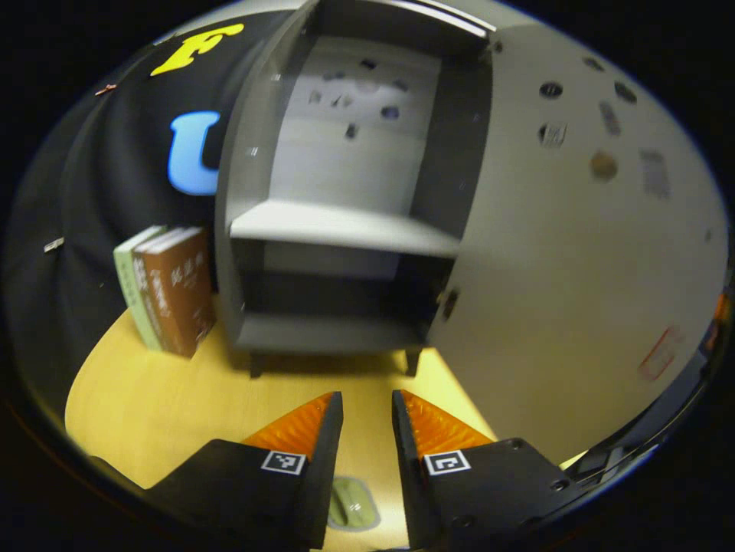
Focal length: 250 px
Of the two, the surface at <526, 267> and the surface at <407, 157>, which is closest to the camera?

The surface at <526, 267>

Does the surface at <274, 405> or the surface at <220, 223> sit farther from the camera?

The surface at <274, 405>

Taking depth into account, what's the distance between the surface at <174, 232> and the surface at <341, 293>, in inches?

16.3 in

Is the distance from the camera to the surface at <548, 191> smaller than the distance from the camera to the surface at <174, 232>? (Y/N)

Y

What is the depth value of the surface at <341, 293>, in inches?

21.5 in

